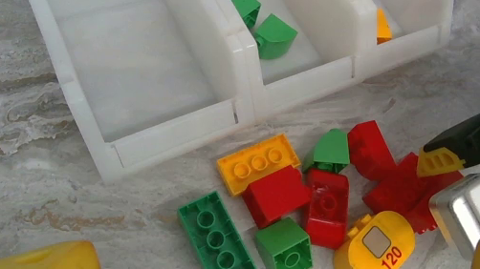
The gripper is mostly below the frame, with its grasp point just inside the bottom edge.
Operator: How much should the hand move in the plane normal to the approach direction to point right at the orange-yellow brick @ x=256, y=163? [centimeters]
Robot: Left 2.1 cm and down 9.4 cm
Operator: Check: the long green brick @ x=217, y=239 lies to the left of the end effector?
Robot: Yes
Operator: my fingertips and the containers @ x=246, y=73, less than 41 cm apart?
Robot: Yes
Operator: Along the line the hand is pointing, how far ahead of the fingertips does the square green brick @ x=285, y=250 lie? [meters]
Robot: Approximately 0.130 m
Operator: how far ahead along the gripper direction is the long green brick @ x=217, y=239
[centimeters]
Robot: Approximately 13.7 cm
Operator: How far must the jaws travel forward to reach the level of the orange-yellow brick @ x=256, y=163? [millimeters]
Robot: Approximately 196 mm
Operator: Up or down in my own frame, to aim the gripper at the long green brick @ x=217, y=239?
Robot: Down
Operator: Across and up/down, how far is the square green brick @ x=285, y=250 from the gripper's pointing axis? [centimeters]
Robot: Right 0.2 cm and down 12.5 cm
